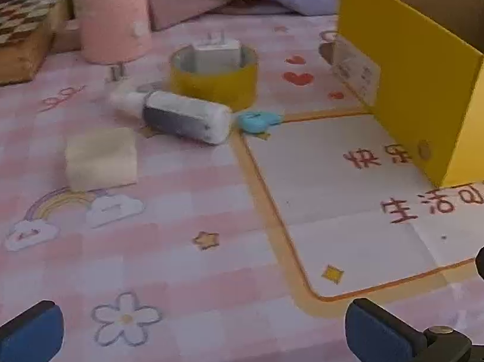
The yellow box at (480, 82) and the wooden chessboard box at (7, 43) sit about 479 millimetres from each other.
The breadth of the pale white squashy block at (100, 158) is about 52 millimetres.
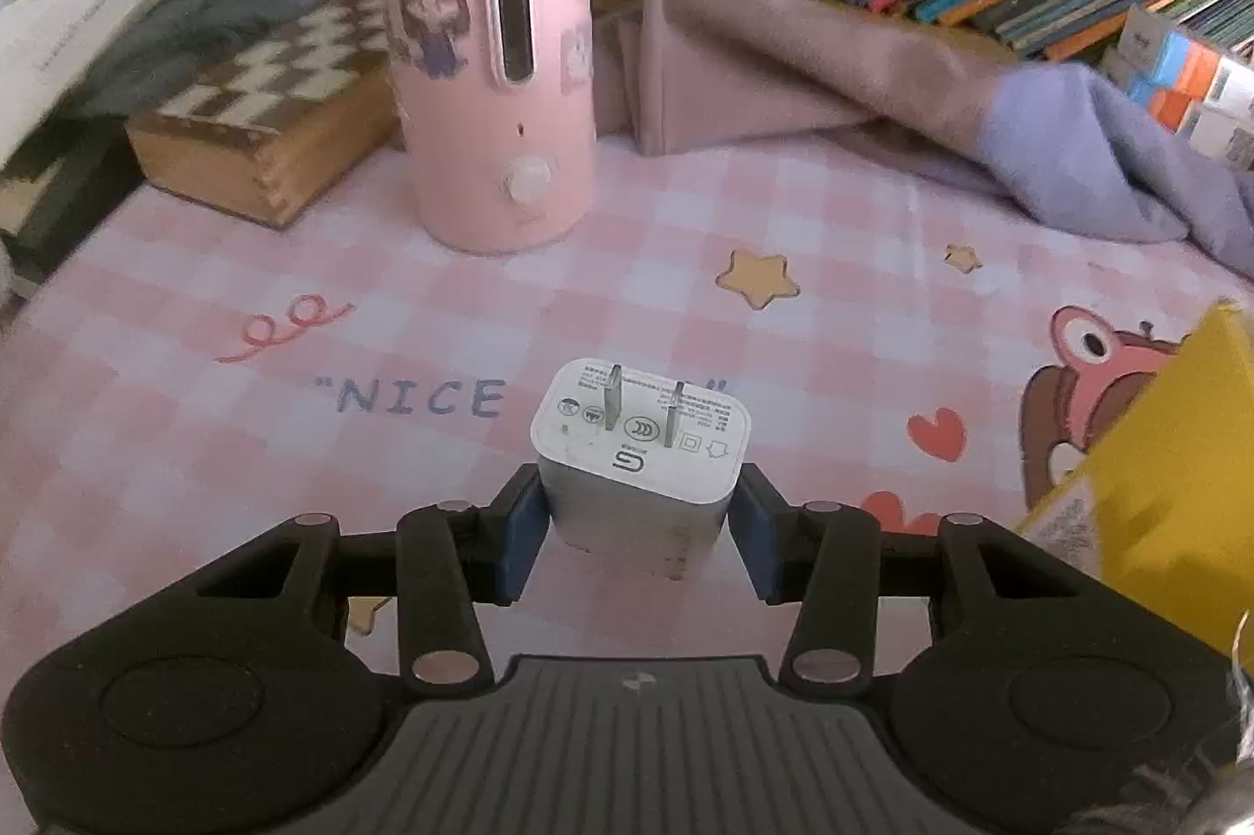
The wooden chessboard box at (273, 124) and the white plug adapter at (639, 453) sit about 267 millimetres from each other.
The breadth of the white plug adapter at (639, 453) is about 39 millimetres.
